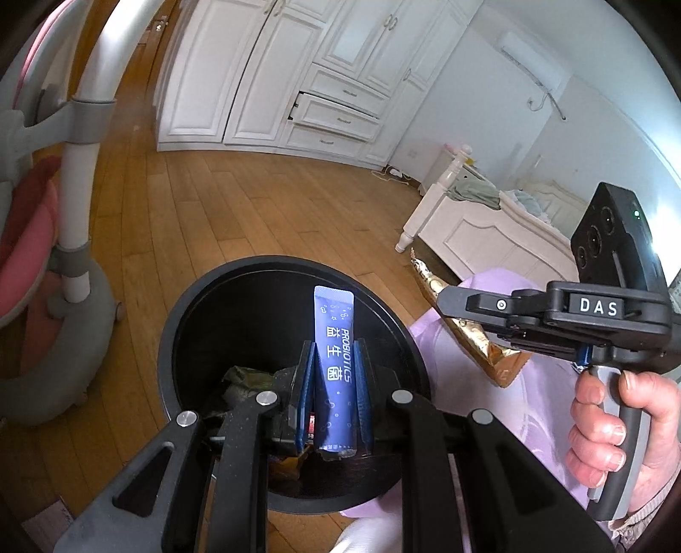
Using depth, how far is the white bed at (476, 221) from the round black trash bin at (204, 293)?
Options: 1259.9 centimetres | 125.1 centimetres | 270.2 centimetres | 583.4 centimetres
125.1 centimetres
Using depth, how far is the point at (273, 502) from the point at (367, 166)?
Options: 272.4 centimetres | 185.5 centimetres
272.4 centimetres
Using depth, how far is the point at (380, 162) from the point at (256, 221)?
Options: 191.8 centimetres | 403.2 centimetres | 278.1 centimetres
191.8 centimetres
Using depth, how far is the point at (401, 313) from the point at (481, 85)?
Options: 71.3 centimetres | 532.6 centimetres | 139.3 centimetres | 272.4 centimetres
272.4 centimetres
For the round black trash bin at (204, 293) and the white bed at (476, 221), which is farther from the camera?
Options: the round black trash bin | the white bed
the white bed
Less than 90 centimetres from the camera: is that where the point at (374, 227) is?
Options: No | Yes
No
